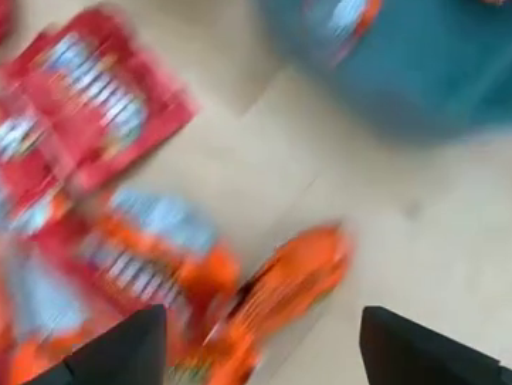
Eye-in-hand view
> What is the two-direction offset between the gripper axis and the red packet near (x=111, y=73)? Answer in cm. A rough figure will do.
left 6 centimetres; up 5 centimetres
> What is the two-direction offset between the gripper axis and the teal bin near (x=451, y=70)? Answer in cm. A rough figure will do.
right 10 centimetres; up 5 centimetres
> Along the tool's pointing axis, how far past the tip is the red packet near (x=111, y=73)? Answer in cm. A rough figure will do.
14 centimetres
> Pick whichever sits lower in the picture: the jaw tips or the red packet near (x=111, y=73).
the jaw tips
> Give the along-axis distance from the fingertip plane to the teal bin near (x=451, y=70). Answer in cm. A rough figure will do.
13 centimetres
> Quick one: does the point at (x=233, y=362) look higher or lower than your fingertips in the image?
lower
